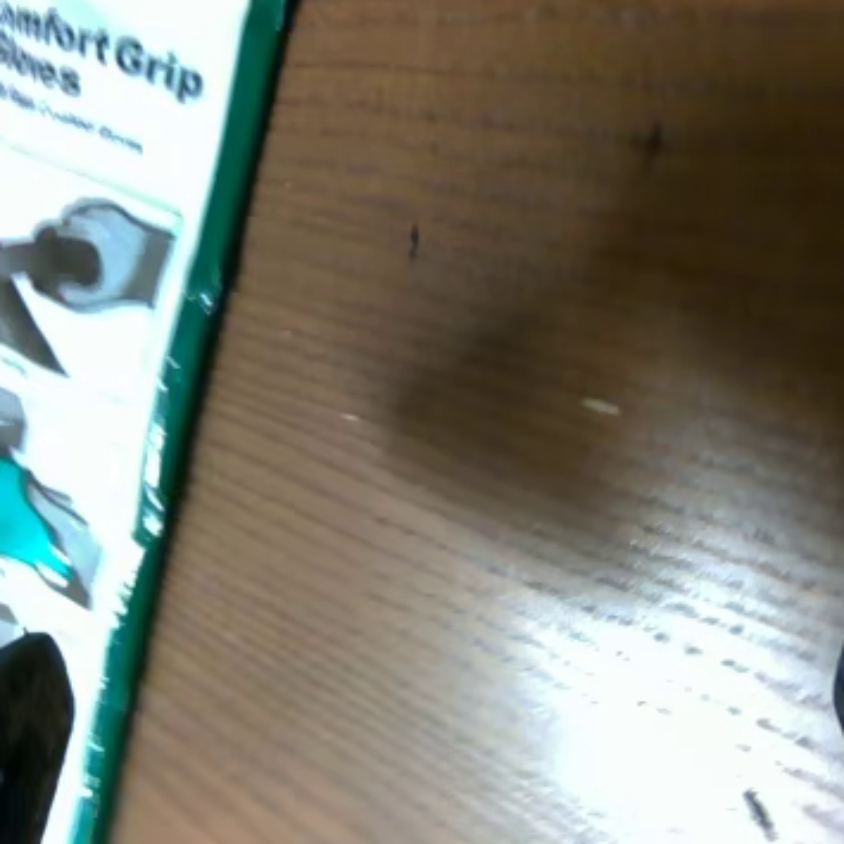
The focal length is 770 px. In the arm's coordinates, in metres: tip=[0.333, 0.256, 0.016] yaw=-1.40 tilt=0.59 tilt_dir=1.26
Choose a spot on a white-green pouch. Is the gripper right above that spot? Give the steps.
White-green pouch: pixel (58, 105)
Where the gripper would land: (535, 612)
Offset right in the picture ≈ -0.107 m
Offset up in the picture ≈ 0.085 m
Picture right, in the arm's axes = (cos(yaw), sin(yaw)) = (cos(-1.40), sin(-1.40)) = (0.170, -0.985)
Picture up, in the arm's axes = (-sin(yaw), cos(yaw)) = (0.985, 0.170)
Move = offset right × picture right + offset up × picture up = -0.107 × (0.170, -0.985) + 0.085 × (0.985, 0.170) = (0.066, 0.120) m
New position = tip + move = (0.333, 0.256) + (0.066, 0.120) = (0.399, 0.376) m
Distance to move = √(0.066² + 0.120²) = 0.137 m
Lined up (within 0.02 m)? 0.137 ≥ 0.02, so no
